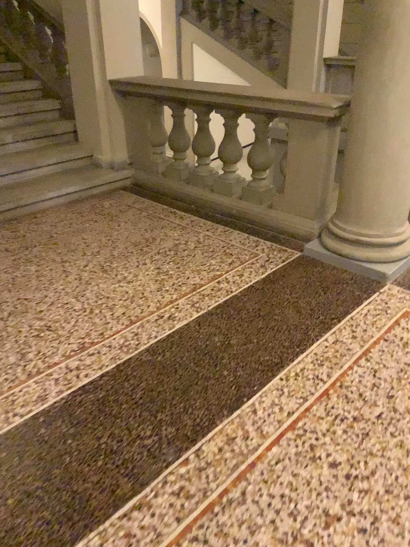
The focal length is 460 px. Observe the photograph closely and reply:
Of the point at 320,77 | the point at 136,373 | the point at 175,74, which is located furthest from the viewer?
the point at 175,74

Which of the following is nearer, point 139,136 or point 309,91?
point 309,91

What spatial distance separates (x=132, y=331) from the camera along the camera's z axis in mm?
2135

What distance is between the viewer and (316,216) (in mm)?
2797

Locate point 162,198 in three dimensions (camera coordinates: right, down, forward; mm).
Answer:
(-343, -563, 3732)

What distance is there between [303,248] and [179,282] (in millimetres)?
821

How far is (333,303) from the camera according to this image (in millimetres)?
2344

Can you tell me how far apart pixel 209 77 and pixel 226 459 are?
8.90ft

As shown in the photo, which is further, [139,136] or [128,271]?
[139,136]

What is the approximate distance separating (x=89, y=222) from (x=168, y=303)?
129cm

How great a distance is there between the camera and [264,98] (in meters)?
2.73

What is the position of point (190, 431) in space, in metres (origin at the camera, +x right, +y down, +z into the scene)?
(-0.05, 0.58, 1.61)

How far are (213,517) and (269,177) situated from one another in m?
2.22

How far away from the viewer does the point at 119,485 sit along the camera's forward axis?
55.6 inches

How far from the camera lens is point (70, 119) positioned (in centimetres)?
437

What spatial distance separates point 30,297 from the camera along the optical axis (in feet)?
7.88

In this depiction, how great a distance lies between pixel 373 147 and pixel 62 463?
201cm

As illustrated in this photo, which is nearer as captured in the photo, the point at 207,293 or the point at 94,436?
the point at 94,436

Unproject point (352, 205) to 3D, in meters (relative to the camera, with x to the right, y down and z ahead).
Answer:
(0.83, -0.35, 2.56)

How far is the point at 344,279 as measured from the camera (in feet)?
8.36

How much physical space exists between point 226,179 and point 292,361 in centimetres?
179

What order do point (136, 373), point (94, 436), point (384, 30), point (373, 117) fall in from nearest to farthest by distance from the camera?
point (94, 436) < point (136, 373) < point (384, 30) < point (373, 117)

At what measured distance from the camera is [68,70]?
3.90 meters
